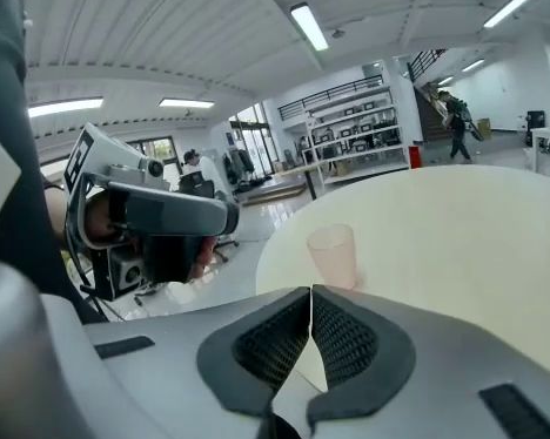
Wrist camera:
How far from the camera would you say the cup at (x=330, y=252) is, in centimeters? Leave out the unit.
28.2
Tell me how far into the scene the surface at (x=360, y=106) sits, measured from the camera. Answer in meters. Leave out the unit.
3.006
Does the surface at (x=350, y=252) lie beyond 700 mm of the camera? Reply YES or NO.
NO
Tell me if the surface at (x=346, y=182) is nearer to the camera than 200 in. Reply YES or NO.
YES
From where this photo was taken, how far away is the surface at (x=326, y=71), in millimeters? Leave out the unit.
3164
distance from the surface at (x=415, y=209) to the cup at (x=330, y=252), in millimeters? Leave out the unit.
369
